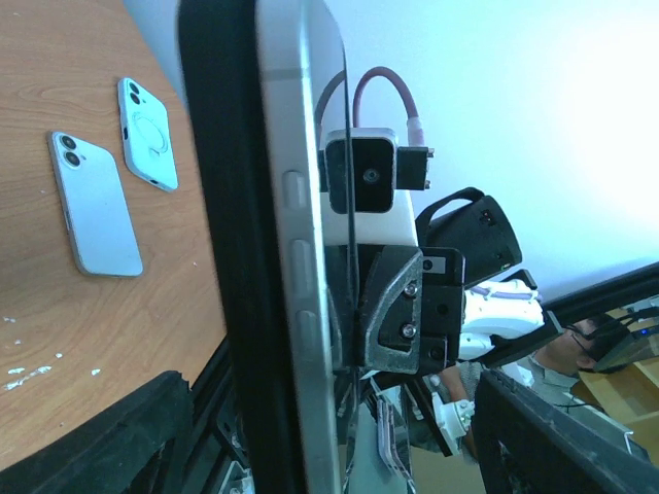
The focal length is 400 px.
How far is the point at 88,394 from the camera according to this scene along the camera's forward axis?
302 millimetres

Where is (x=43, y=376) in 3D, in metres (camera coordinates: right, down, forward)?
(-0.198, 0.090, 0.279)

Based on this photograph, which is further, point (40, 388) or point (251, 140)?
point (40, 388)

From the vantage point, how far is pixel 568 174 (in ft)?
2.190

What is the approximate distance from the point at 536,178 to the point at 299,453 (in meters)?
0.708

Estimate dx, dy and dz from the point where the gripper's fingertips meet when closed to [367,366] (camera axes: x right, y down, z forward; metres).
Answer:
(0.014, 0.010, 0.056)

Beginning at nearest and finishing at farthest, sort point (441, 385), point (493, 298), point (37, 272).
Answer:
point (37, 272)
point (493, 298)
point (441, 385)

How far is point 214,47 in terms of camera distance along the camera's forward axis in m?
0.061

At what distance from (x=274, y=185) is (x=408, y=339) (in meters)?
0.155

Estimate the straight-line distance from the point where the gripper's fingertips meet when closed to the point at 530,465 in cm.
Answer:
4.3

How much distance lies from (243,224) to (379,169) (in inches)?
5.94

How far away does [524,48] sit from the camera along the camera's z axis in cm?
61.6

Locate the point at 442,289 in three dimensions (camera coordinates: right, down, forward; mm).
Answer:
(65, 23, 226)

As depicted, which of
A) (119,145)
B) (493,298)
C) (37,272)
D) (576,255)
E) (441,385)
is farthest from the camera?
(441,385)

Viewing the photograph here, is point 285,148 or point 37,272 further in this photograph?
point 37,272

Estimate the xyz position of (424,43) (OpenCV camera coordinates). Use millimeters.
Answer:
(156, -324, 634)

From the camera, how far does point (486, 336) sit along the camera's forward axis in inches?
19.45

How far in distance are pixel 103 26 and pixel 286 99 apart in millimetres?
631

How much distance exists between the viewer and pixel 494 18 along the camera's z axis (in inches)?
23.97

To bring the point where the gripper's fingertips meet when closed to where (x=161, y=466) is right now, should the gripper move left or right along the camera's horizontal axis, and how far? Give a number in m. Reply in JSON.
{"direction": "left", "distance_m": 0.035}

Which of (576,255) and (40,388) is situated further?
(576,255)

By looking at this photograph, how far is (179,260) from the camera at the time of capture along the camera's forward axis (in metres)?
0.478

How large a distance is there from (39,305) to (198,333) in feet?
0.589

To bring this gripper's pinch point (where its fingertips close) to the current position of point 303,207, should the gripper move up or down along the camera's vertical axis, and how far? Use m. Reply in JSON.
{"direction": "up", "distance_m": 0.042}

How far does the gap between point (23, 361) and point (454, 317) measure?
0.283 metres

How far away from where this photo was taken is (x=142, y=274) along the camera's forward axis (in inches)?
16.20

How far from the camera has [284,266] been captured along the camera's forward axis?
75 mm
